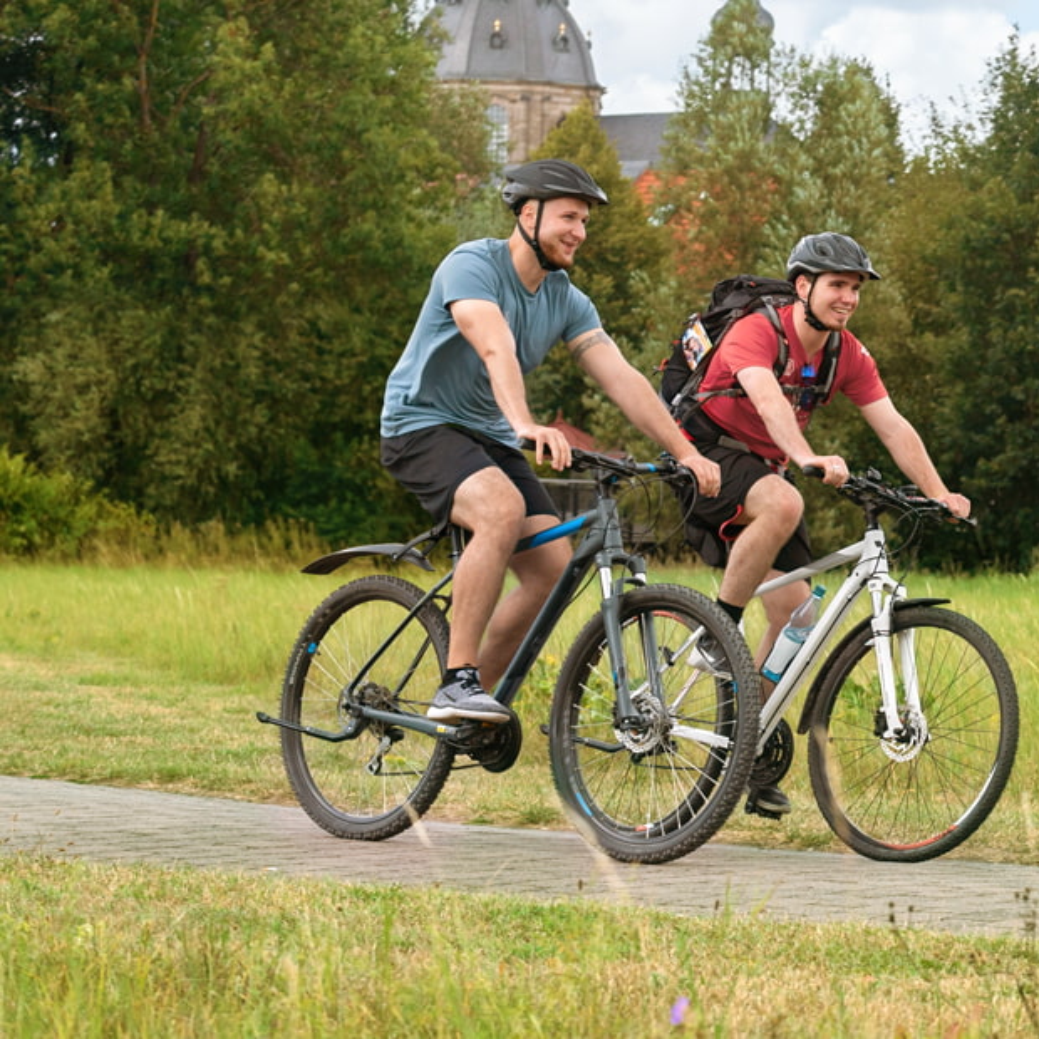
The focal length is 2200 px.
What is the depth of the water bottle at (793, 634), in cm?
733.6
